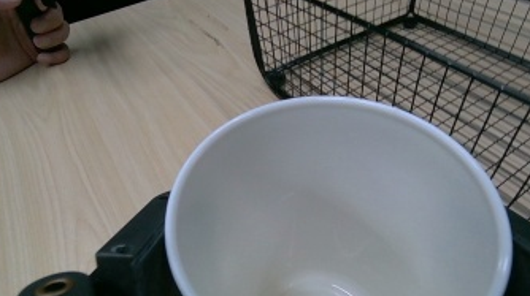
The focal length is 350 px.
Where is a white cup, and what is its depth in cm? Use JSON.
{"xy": [335, 246], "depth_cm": 12.1}
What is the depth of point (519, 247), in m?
0.069
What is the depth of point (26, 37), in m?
0.374
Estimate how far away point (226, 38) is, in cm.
40.7
